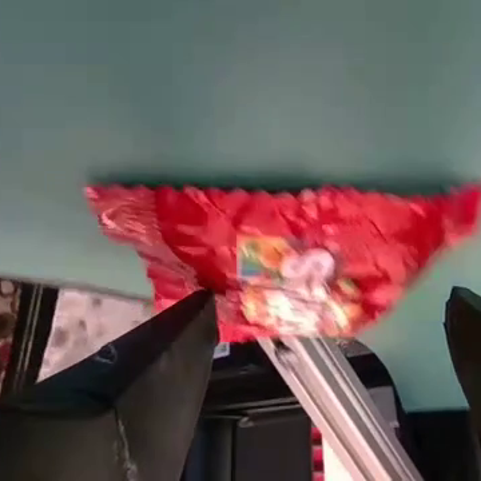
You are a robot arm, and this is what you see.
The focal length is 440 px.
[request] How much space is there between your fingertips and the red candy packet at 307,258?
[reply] My estimate: 17 millimeters.
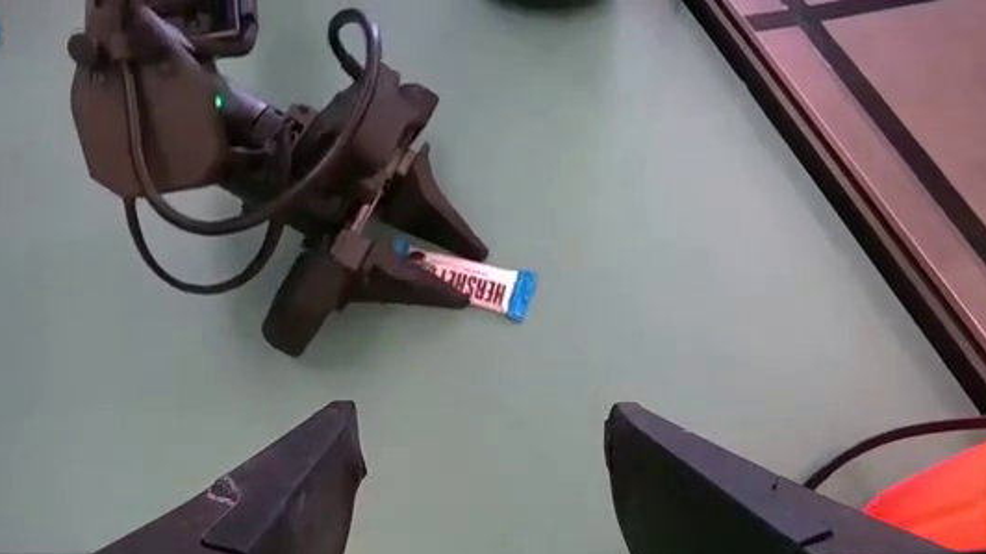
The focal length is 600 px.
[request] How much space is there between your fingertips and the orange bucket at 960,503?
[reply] My estimate: 267 millimeters.
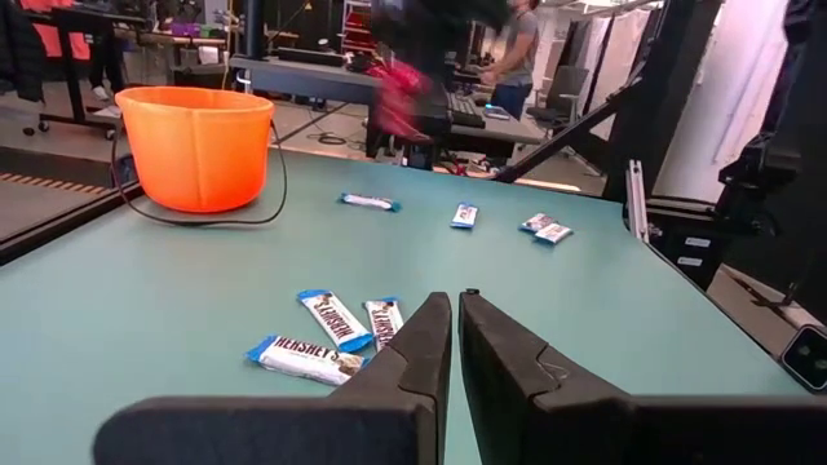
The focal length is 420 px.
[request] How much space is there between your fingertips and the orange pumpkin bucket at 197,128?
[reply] My estimate: 445 millimeters.
